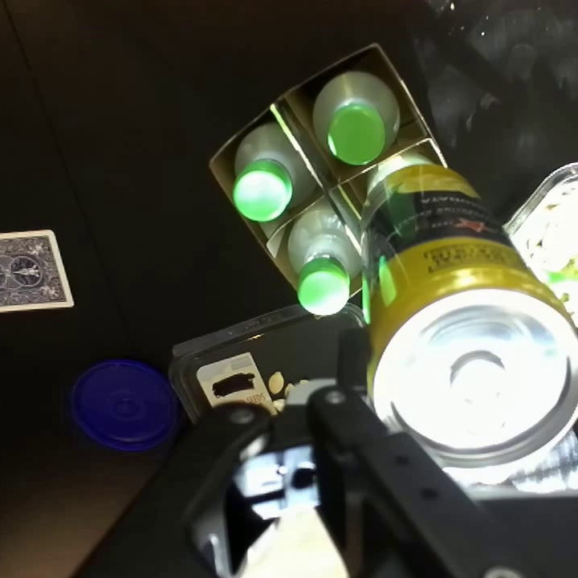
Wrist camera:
A grasp on the blue lid located at (124, 405) requires a jaw opening of about 4 inches.
In this image, the depth of the can located at (453, 256) is roughly 6 inches.
The direct distance between the blue lid located at (124, 405) and the playing card located at (8, 270) works out to 6 inches.
